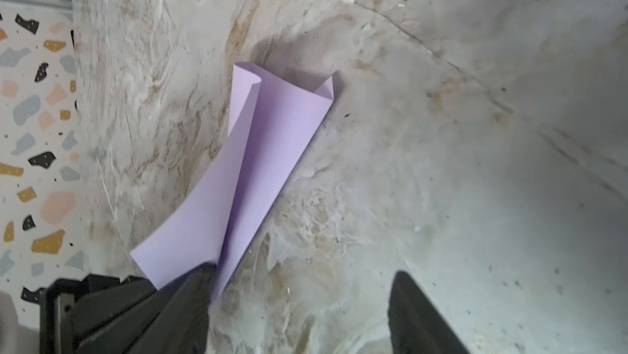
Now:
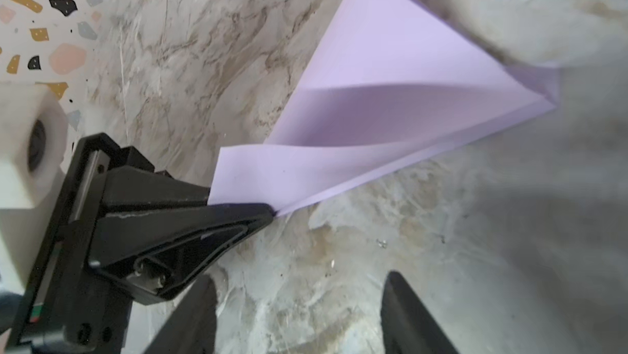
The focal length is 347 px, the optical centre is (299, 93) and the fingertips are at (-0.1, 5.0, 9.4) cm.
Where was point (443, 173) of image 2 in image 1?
[325, 194]
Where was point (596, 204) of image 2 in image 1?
[392, 182]
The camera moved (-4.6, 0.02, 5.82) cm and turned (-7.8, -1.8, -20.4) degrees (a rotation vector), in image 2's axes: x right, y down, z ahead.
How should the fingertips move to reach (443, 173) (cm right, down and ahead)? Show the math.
Match in image 1: (325, 194)
Lens distortion: small
With the camera's turn undone = (325, 194) rotated by (7.8, 1.8, 20.4) degrees = (307, 150)
Shift in x = 307 - 443 = -136 px
Pixels from centre = 307 - 299 = 8 px
Depth = (focal length * move right - pixels from centre * move ahead) / shift = (347 * (-4.6) - 8 * 5.82) / (-136) = (-1596.2 - 46.56) / (-136) = -1642.76 / (-136) = 12.1 cm
Right of the camera ≈ 5.0 cm
Down from the camera ≈ 2.6 cm
From the fingertips = (right, down, depth) - fingertips = (5.0, 2.6, 12.1) - (-0.1, 5.0, 9.4) = (5.1, -2.4, 2.7) cm
Would closing now pinch that exact spot? no
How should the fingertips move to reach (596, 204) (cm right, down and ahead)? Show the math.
Match in image 1: (392, 182)
Lens distortion: small
With the camera's turn undone = (392, 182) rotated by (7.8, 1.8, 20.4) degrees = (373, 162)
Shift in x = 373 - 596 = -223 px
Pixels from centre = 373 - 299 = 74 px
Depth = (focal length * move right - pixels from centre * move ahead) / shift = (347 * (-4.6) - 74 * 5.82) / (-223) = (-1596.2 - 430.68) / (-223) = -2026.88 / (-223) = 9.1 cm
Right of the camera ≈ 7.8 cm
Down from the camera ≈ 2.7 cm
From the fingertips = (right, down, depth) - fingertips = (7.8, 2.7, 9.1) - (-0.1, 5.0, 9.4) = (7.9, -2.3, -0.3) cm
Would closing now pinch that exact spot? no
